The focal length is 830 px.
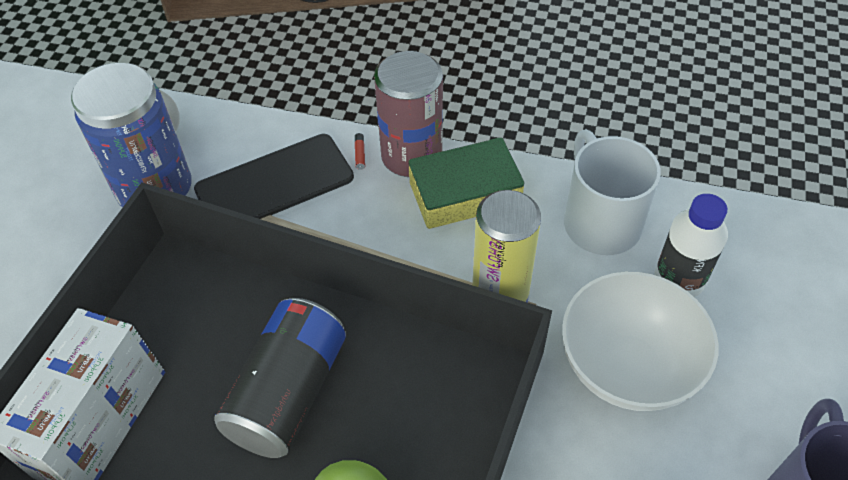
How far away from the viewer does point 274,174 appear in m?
0.876

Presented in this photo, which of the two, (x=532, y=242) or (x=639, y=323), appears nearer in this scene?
(x=532, y=242)

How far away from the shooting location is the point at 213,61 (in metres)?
1.934

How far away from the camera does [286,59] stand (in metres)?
1.934

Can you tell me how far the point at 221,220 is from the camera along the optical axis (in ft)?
2.538

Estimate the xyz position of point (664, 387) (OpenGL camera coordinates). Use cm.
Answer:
(20.9, -12.8, -72.6)

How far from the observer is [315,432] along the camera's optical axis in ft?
2.336

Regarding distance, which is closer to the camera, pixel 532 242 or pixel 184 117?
pixel 532 242

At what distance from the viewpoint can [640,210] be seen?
30.29 inches

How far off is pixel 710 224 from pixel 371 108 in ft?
3.988

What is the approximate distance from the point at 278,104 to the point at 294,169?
1.013 m

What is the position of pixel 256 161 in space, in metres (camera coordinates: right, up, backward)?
(-0.178, 0.083, -0.887)

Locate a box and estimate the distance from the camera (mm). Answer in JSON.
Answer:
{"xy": [79, 400], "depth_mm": 642}

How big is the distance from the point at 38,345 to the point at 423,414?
33.0 cm

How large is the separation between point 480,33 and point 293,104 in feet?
1.576

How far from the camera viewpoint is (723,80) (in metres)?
1.868

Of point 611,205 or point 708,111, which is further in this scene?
point 708,111

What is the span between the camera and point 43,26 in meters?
2.018

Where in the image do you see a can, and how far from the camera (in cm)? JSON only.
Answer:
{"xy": [506, 243], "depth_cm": 66.9}
